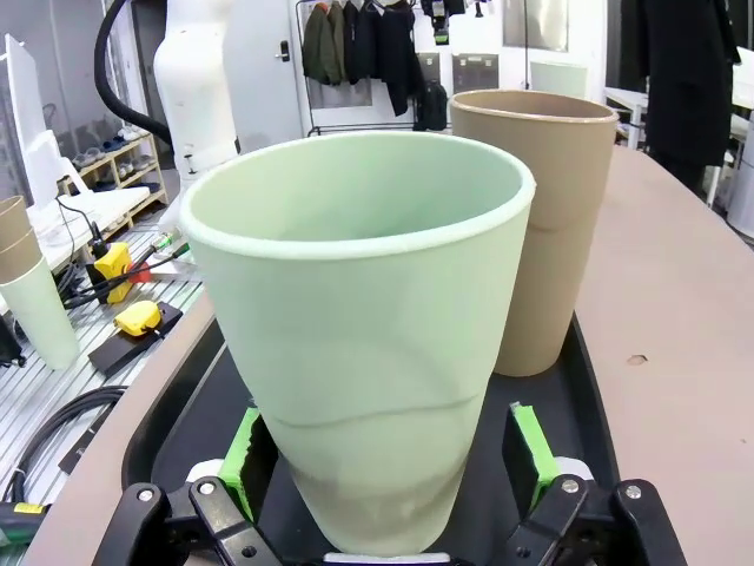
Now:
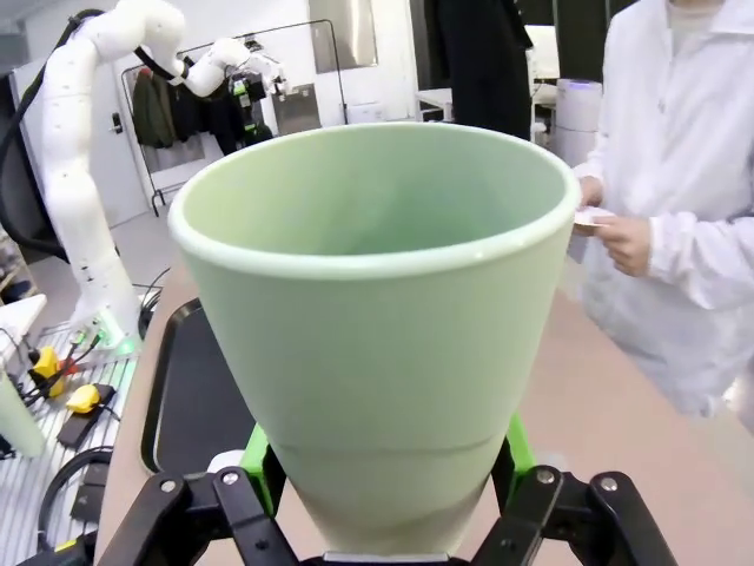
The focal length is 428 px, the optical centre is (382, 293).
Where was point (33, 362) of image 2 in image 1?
[96, 256]
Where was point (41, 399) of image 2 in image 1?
[96, 302]
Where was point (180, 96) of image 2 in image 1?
[356, 36]
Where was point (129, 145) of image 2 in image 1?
[293, 76]
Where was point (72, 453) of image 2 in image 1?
[99, 382]
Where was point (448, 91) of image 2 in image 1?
[640, 94]
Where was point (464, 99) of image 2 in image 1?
[663, 101]
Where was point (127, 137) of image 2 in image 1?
[293, 67]
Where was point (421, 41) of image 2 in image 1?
[614, 38]
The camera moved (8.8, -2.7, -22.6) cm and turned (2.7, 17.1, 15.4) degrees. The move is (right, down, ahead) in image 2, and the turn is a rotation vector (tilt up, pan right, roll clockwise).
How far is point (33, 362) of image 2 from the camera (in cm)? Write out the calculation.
Match in image 1: (96, 256)
Lens distortion: too large to triangulate
Depth ≈ 65.5 cm
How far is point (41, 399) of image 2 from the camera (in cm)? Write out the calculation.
Match in image 1: (96, 302)
Lens distortion: too large to triangulate
Depth ≈ 68.3 cm
